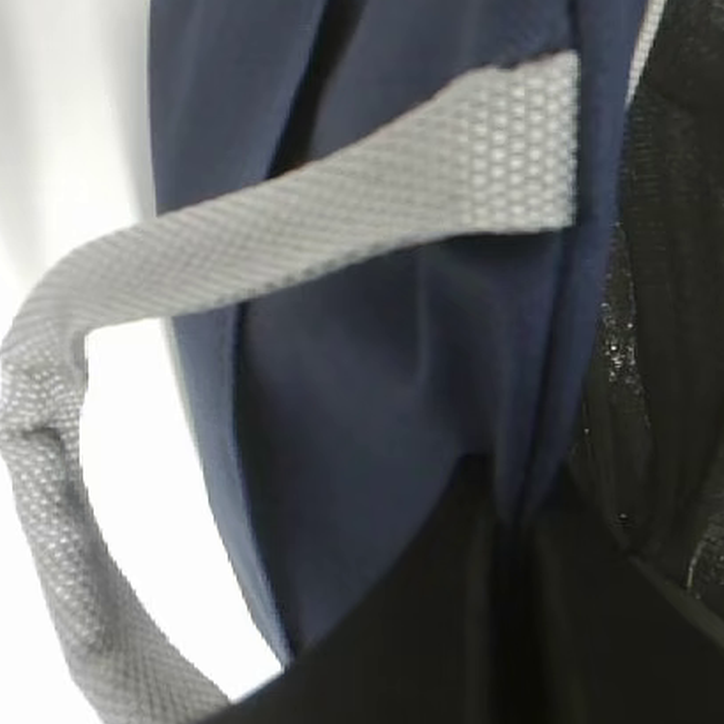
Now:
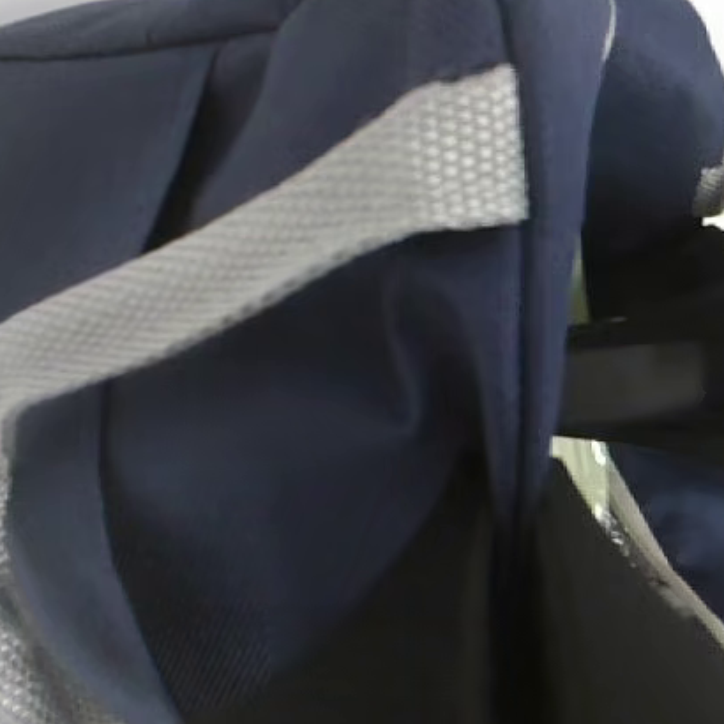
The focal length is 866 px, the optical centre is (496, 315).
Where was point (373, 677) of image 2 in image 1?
on the gripper
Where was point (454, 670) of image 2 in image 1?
on the gripper
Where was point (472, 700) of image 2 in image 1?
on the gripper
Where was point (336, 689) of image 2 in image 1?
on the gripper
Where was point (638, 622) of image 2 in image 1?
on the gripper
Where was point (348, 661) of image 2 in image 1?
on the gripper
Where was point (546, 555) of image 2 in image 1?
on the gripper
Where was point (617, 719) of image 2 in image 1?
on the gripper
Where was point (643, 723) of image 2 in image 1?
on the gripper
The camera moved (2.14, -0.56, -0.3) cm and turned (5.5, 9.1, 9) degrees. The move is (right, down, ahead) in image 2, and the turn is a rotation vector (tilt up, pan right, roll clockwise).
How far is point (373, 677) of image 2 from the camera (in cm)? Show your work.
In image 1: it moves with the camera, so can't triangulate
Depth: about 6.7 cm
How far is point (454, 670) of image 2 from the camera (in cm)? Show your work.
In image 1: it moves with the camera, so can't triangulate
Depth: about 6.8 cm
